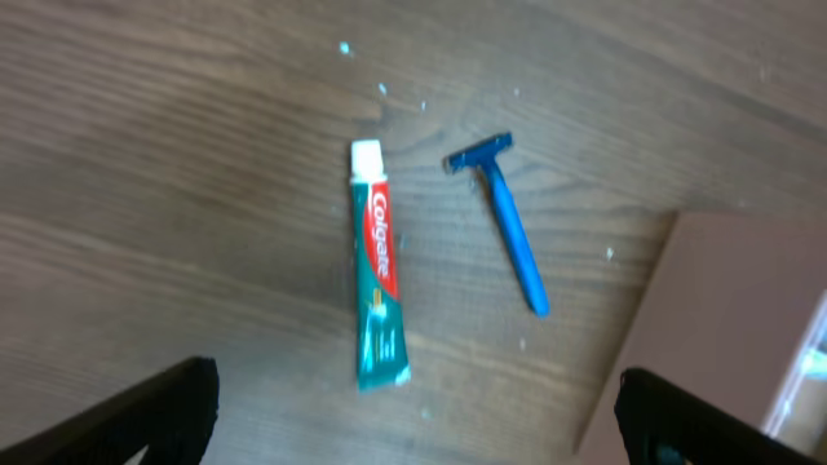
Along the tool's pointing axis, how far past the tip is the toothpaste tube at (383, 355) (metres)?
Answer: 0.122 meters.
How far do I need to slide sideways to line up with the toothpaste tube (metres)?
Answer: Left 0.019 meters.
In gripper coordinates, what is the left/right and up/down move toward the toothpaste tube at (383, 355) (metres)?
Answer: Left 0.019 meters, then down 0.104 meters.
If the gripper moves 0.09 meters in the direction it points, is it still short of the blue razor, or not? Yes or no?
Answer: Yes.
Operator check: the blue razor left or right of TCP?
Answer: Right.
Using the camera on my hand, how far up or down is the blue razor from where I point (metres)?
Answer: Up 0.004 meters.
